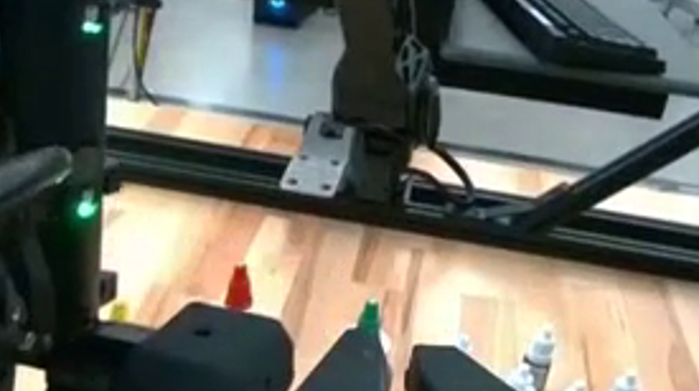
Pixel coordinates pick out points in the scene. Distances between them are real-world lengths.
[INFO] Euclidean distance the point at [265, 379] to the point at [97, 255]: 7.0 centimeters
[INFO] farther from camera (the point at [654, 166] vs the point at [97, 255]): the point at [654, 166]
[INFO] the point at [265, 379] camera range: 26.0 centimeters
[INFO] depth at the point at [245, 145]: 83.0 centimeters
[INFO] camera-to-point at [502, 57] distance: 103.1 centimeters
